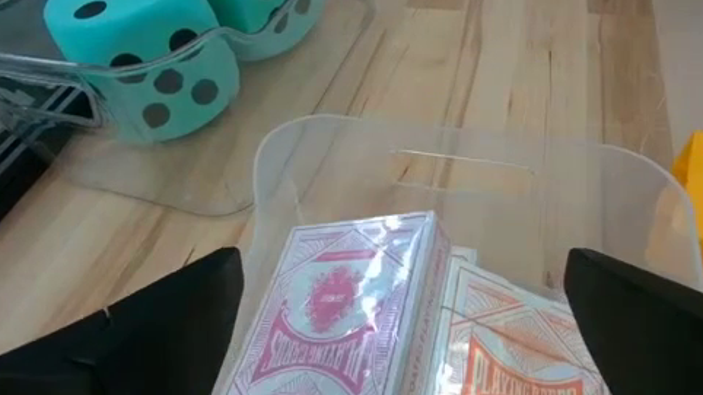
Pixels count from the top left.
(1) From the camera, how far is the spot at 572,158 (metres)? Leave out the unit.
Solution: 0.250
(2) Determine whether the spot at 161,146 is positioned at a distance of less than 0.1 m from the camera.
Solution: no
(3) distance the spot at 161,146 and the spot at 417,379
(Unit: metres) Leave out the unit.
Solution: 0.221
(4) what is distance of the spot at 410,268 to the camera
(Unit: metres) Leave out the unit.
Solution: 0.156
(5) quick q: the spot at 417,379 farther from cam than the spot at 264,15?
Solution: no
